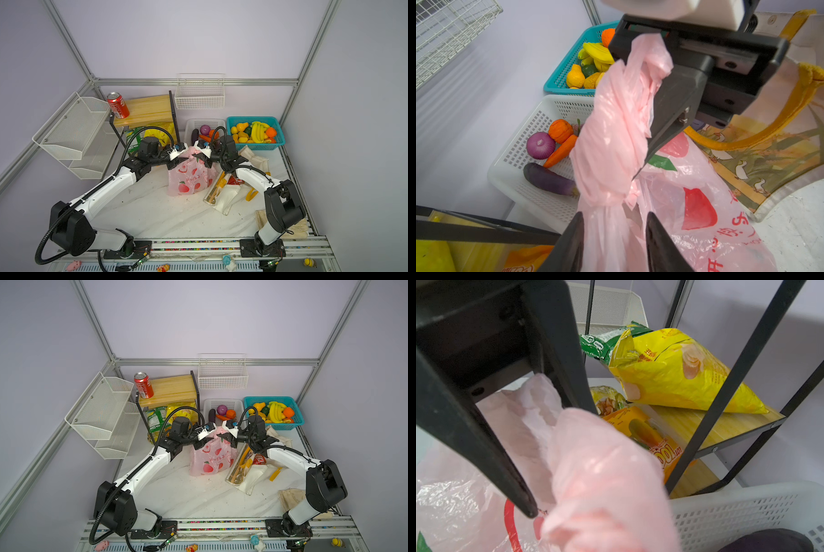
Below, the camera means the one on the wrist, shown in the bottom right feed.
Q1. Gripper needs to go left or right to reach the orange snack packet located at (657, 446)?
A1. right

Q2. Could you estimate how far the orange snack packet located at (657, 446) is from the camera?
A2. approx. 367 mm

